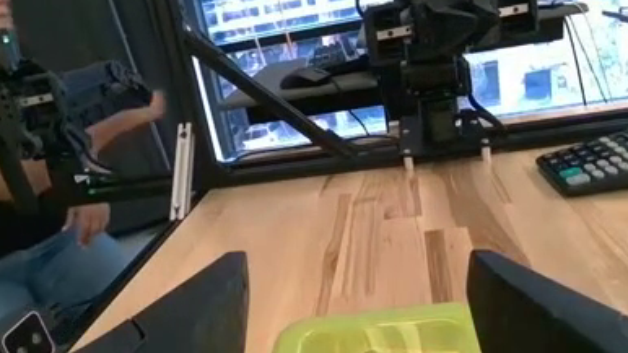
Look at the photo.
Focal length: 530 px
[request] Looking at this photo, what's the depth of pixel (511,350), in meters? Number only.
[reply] 0.087
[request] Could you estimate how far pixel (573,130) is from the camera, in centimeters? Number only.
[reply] 72.8
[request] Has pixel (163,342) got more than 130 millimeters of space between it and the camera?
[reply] no
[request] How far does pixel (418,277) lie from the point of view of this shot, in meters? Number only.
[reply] 0.464
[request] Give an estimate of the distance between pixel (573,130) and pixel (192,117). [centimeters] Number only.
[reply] 54.1
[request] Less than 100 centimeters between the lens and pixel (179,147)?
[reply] yes
